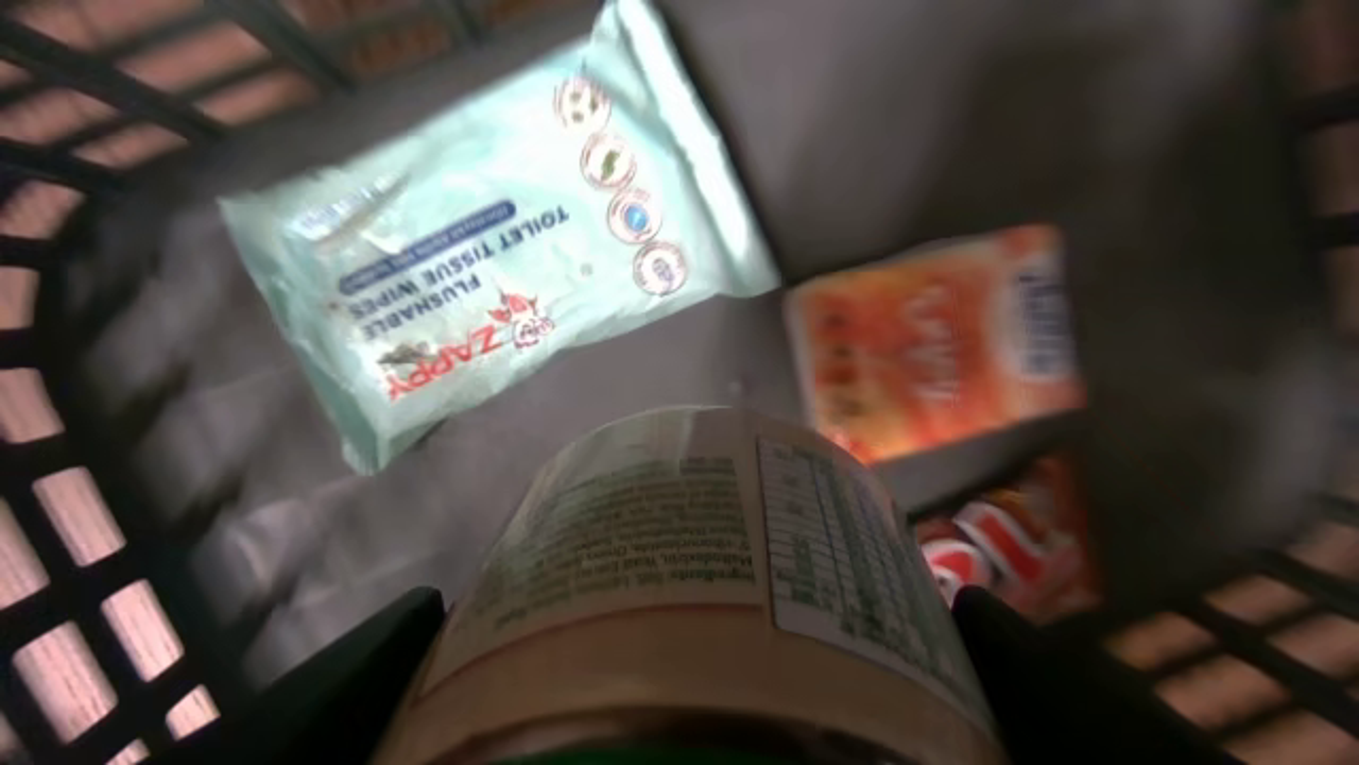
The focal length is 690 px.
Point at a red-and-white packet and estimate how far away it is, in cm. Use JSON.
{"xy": [999, 540], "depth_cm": 20.8}
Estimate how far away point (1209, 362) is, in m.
0.218
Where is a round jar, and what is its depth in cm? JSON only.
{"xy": [701, 564], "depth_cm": 6.9}
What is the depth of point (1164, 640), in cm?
20.8
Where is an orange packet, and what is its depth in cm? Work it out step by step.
Position in the image: (933, 338)
Endpoints: (800, 384), (1068, 309)
Size in the image = sqrt((1068 - 800)**2 + (384 - 309)**2) = 278 px
Physical size ~ 7.8 cm
Depth = focal length * physical size / size in the image = 690 * 7.8 / 278 = 19.4 cm
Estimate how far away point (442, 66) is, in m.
0.179
